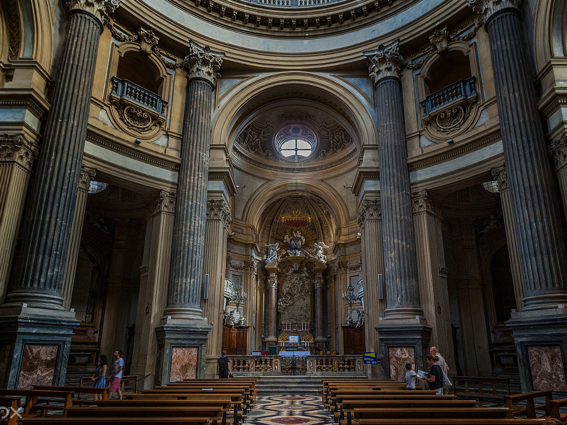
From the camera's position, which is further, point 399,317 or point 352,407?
point 399,317

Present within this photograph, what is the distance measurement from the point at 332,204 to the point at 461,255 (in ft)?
29.7

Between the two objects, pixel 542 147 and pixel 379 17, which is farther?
pixel 379 17

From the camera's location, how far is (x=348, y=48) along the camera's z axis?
14.8m

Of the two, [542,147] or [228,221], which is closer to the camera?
[542,147]

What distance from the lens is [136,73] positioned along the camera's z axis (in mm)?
14663

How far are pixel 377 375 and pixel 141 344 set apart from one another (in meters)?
6.97

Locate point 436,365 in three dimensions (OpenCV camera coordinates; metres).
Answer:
(2.72, 2.72, 6.93)

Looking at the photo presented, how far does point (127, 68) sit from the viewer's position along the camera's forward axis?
14434mm

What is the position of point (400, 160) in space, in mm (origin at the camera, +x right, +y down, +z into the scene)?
(3639, -1588, 12394)

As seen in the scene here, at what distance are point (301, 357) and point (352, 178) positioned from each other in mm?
11786

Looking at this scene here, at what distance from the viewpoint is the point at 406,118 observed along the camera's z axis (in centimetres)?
1324

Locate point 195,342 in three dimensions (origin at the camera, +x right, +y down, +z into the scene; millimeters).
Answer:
(-2379, 3549, 11025)

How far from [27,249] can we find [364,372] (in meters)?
9.90

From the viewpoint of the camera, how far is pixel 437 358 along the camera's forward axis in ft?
22.8

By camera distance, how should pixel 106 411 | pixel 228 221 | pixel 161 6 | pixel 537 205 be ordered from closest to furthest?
pixel 106 411 < pixel 537 205 < pixel 161 6 < pixel 228 221

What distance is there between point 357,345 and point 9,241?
597 inches

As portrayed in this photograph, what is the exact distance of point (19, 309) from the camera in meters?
8.05

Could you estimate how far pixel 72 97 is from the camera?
33.5 feet

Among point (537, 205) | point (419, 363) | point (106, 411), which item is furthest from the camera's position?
point (419, 363)

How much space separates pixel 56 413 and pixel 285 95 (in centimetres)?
1273

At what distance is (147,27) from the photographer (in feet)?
43.1

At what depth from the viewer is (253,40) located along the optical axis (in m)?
15.3
